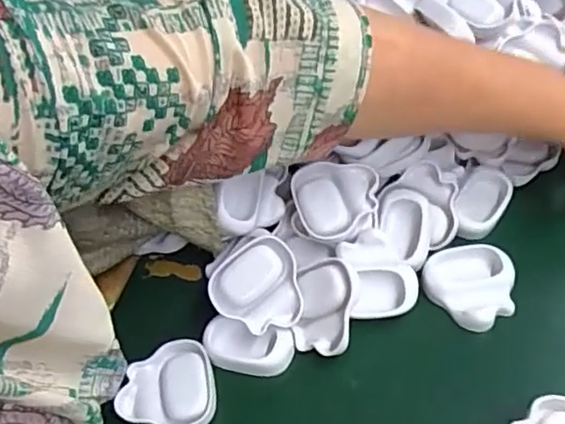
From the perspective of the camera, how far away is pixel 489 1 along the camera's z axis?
0.486m

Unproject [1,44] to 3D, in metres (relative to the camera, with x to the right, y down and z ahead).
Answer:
(-0.110, -0.066, 0.236)

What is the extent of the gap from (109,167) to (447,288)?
0.806ft

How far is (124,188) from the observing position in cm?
36.2

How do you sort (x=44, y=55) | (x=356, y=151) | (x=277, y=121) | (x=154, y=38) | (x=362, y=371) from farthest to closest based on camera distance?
1. (x=356, y=151)
2. (x=362, y=371)
3. (x=277, y=121)
4. (x=154, y=38)
5. (x=44, y=55)

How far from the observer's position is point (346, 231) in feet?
1.397

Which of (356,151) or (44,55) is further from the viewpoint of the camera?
(356,151)

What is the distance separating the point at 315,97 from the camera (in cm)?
35.2

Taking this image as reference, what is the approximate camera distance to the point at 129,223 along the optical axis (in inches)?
16.98

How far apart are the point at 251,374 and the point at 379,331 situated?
92 millimetres

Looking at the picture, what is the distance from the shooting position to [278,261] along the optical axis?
0.420 metres

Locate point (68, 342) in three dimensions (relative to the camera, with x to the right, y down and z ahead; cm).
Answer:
(-10.8, 6.6, 30.3)

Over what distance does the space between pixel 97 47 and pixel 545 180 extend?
386 mm

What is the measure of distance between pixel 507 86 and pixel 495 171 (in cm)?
10.9

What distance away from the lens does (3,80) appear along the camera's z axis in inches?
9.35

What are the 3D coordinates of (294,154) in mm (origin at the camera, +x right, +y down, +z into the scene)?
(8, -36, 375)

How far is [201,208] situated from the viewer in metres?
0.421

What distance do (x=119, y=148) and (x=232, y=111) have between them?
78mm

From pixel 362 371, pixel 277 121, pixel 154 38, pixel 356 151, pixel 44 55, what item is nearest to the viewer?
pixel 44 55

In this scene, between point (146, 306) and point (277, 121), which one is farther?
point (146, 306)

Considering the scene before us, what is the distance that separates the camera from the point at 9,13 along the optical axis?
0.795 feet

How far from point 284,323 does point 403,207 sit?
0.124 m
